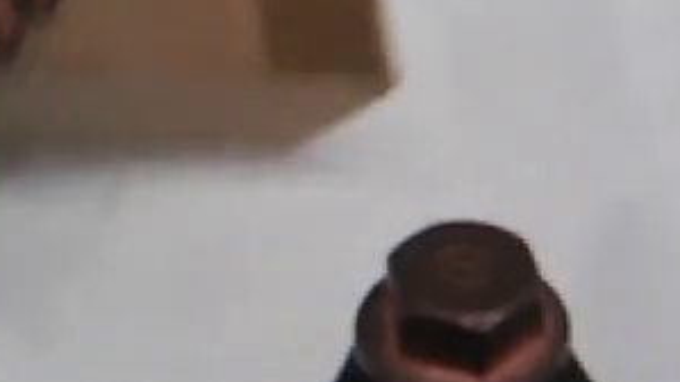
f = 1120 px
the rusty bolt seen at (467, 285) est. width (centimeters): 1.3
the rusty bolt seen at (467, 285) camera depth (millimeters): 94
